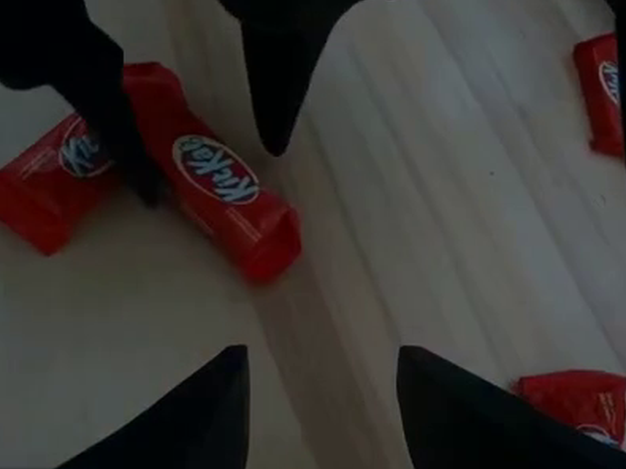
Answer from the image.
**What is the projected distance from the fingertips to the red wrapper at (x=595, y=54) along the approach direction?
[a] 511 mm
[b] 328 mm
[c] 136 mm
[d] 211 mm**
d

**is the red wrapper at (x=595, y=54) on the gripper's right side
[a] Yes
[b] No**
a

